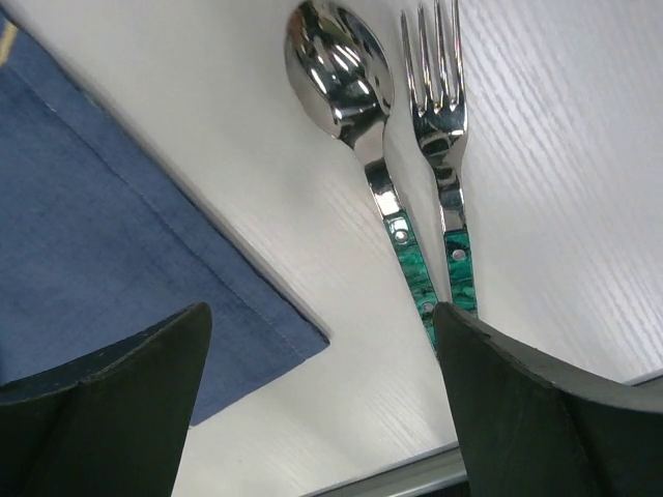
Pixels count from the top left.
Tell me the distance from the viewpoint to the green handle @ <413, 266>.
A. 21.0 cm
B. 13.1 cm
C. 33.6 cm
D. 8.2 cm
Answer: A. 21.0 cm
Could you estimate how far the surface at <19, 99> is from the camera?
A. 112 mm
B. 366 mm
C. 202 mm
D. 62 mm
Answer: C. 202 mm
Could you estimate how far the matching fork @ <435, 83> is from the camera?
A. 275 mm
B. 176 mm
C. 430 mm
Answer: B. 176 mm
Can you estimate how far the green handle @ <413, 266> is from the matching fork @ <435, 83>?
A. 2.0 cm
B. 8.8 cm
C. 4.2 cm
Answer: B. 8.8 cm
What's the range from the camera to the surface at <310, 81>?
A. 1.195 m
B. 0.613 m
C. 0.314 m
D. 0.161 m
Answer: D. 0.161 m
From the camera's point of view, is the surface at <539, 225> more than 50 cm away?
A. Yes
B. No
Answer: B. No
